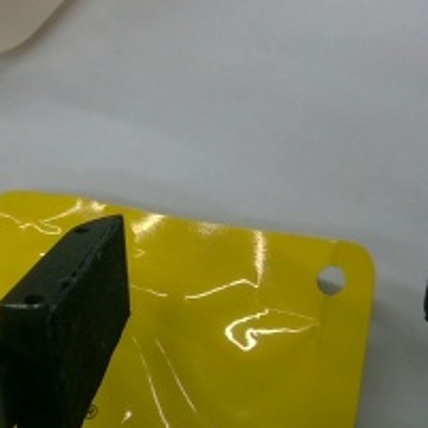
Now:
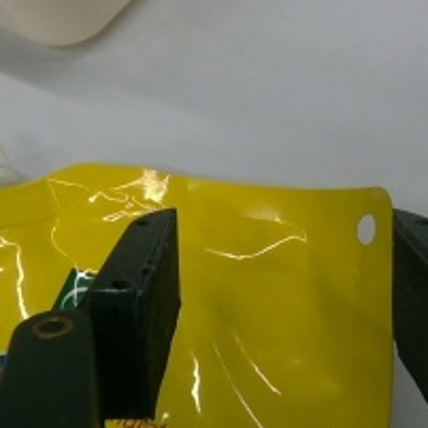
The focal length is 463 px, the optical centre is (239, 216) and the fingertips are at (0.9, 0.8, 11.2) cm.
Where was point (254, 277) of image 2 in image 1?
[200, 315]
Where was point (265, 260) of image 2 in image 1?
[209, 302]
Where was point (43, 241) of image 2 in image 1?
out of view
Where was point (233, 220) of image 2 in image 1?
[177, 253]
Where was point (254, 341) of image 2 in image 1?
[197, 391]
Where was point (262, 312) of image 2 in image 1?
[207, 354]
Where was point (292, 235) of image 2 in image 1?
[243, 279]
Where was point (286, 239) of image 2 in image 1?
[235, 283]
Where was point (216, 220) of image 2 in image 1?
[158, 253]
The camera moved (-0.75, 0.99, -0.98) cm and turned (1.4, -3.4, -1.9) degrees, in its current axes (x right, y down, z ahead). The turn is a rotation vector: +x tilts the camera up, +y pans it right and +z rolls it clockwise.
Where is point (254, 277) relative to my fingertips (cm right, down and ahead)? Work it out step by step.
Same point in image 1: (200, 315)
Lens distortion: small
With the camera's turn undone = (200, 315) rotated by (-1.4, 3.4, 1.9) degrees = (224, 326)
Disparity in y = 326 − 277 = 49 px
Pixels from centre = 326 − 216 = 110 px
Depth = (focal length × move down − pixels from centre × move ahead) ÷ disparity = (463 × 0.99 − 110 × (-0.98)) ÷ 49 = (458.37 − (-107.8)) ÷ 49 = 566.17 ÷ 49 = 11.6 cm
Right of the camera = (x − centre x) × depth ÷ focal length = (254 − 239) × 11.6 ÷ 463 = 0.4 cm
Down from the camera = (y − centre y) × depth ÷ focal length = (277 − 216) × 11.6 ÷ 463 = 1.5 cm
From the fingertips = (right, down, depth) − fingertips = (0.4, 1.5, 11.6) − (0.9, 0.8, 11.2) = (-0.5, 0.7, 0.4) cm
Would the fingertips close on that exact spot? yes
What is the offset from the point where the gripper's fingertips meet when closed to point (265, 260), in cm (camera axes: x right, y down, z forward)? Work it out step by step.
Same point in image 1: (209, 302)
Lens distortion: small
With the camera's turn undone = (209, 302) rotated by (-1.4, 3.4, 1.9) degrees = (233, 313)
Disparity in y = 313 − 260 = 53 px
Pixels from centre = 313 − 216 = 97 px
Depth = (focal length × move down − pixels from centre × move ahead) ÷ disparity = (463 × 0.99 − 97 × (-0.98)) ÷ 53 = (458.37 − (-95.06)) ÷ 53 = 553.43 ÷ 53 = 10.4 cm
Right of the camera = (x − centre x) × depth ÷ focal length = (265 − 239) × 10.4 ÷ 463 = 0.6 cm
Down from the camera = (y − centre y) × depth ÷ focal length = (260 − 216) × 10.4 ÷ 463 = 1.0 cm
From the fingertips = (right, down, depth) − fingertips = (0.6, 1.0, 10.4) − (0.9, 0.8, 11.2) = (-0.3, 0.2, -0.8) cm
Would the fingertips close on that exact spot? yes
